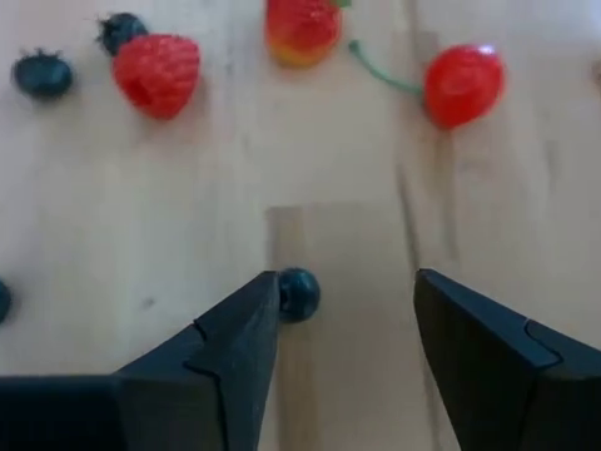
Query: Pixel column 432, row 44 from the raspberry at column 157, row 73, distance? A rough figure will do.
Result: 0.10 meters.
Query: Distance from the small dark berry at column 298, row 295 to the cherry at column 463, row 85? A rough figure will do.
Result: 0.08 meters.
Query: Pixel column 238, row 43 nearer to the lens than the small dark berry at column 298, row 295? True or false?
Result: False.
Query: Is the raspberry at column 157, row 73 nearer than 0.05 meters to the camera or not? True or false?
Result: False.
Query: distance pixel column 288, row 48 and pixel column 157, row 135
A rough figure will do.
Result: 0.05 meters.
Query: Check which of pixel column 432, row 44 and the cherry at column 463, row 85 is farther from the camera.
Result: Pixel column 432, row 44.
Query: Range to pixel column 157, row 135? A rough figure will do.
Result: 0.13 meters.
